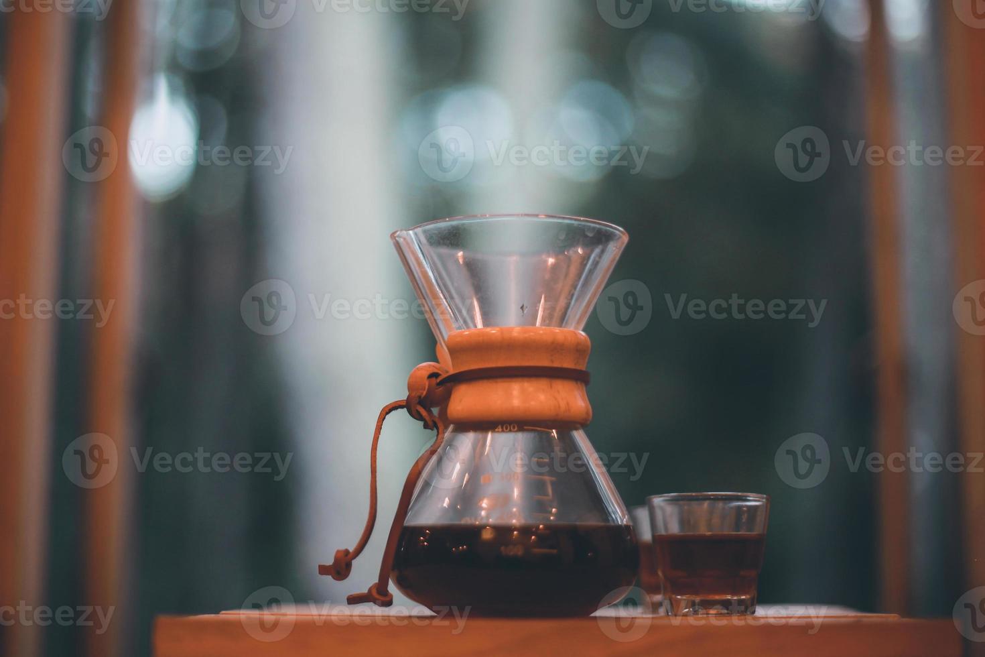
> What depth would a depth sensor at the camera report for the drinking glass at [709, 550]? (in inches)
Around 29.7 inches.
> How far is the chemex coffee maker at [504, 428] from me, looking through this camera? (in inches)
Around 28.1 inches.
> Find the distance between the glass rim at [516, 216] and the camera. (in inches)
Around 28.5 inches.
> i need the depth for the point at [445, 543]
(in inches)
Around 26.9 inches.
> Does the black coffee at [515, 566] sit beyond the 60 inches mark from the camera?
No.
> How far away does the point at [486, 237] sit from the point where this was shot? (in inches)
Around 29.0 inches.
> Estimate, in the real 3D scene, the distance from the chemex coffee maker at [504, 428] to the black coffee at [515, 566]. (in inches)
Around 3.1 inches.
